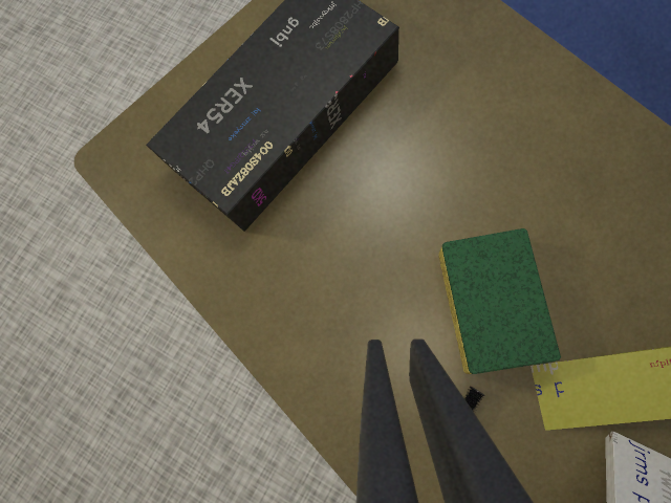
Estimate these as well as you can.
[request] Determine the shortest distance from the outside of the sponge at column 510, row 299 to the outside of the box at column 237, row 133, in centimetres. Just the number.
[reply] 12.8
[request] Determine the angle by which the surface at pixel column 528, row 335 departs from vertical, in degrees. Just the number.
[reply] 90
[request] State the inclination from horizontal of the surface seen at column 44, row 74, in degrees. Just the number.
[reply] 0
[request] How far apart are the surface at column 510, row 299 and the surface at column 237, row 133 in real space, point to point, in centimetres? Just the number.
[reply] 22.6
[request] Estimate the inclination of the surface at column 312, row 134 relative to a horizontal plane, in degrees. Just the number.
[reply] 90
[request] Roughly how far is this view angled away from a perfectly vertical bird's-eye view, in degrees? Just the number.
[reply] 15
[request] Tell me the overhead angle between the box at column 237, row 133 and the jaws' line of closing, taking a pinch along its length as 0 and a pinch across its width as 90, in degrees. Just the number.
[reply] 48
